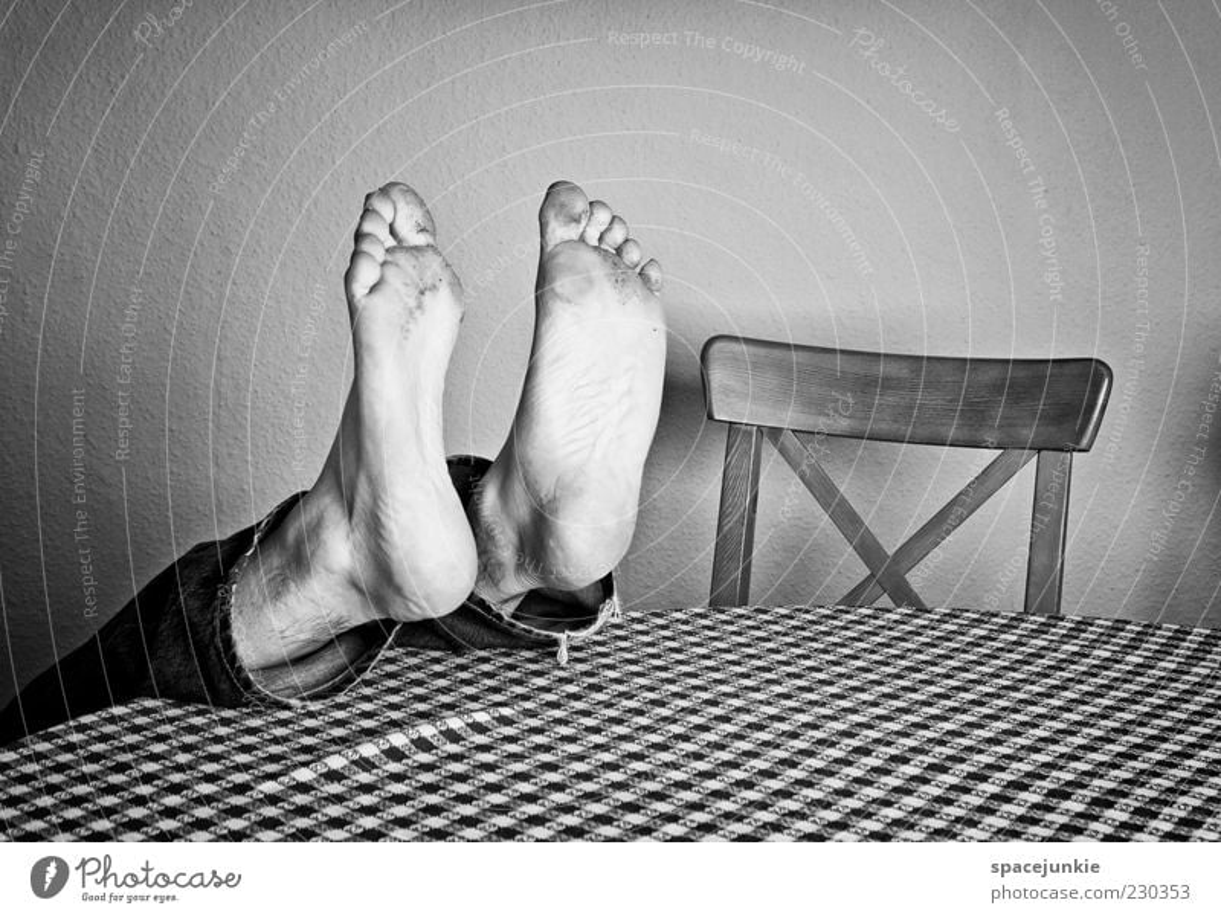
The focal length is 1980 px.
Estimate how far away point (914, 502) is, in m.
2.403
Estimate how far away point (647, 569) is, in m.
2.492
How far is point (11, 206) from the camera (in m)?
2.382
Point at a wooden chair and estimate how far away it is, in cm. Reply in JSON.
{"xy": [896, 415], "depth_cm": 206.8}
